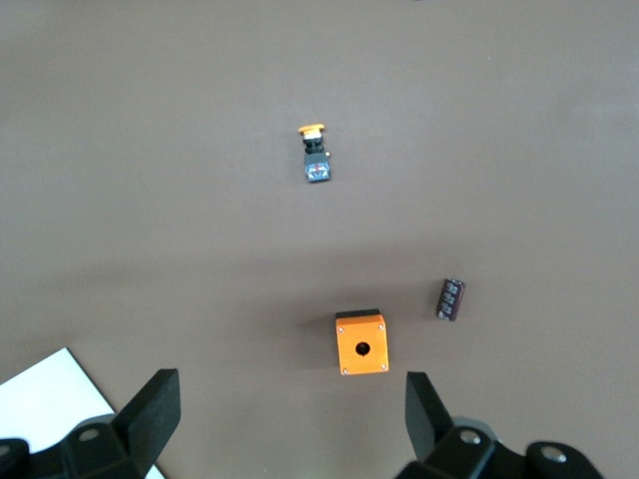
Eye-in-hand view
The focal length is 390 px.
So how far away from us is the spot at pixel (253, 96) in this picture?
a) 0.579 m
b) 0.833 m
a

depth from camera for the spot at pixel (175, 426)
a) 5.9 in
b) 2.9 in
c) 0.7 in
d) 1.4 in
a

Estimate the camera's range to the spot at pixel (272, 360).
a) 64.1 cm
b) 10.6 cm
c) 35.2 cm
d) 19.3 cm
a

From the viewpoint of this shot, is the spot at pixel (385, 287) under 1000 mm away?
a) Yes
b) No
a

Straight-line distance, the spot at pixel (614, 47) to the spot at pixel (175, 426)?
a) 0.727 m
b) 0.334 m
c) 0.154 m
a

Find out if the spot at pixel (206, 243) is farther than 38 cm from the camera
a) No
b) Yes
b

